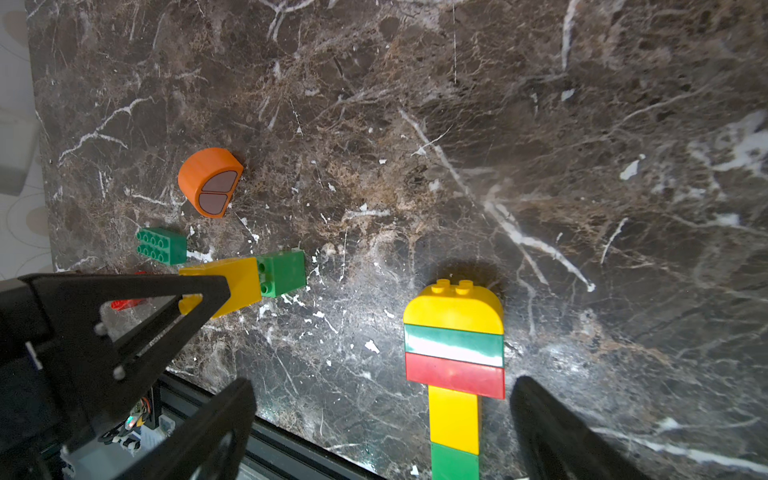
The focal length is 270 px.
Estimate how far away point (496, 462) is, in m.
0.201
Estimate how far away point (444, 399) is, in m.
0.180
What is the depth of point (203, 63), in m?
0.292
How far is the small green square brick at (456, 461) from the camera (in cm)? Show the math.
True size ≈ 3.2 cm
Edges: (431, 461), (478, 461)
Size in pixels = 478 - 431 = 47 px
Depth = focal length × true size / size in pixels = 270 × 3.2 / 47 = 18.4 cm
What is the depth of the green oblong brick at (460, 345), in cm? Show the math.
True size ≈ 6.2 cm
Edges: (404, 339), (503, 351)
Size in pixels = √((503 - 404)² + (351 - 339)²) = 100 px
Depth = focal length × true size / size in pixels = 270 × 6.2 / 100 = 16.7 cm
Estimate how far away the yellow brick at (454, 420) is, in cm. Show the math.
True size ≈ 3.7 cm
Edges: (454, 391), (454, 448)
Size in pixels = 448 - 391 = 57 px
Depth = focal length × true size / size in pixels = 270 × 3.7 / 57 = 17.5 cm
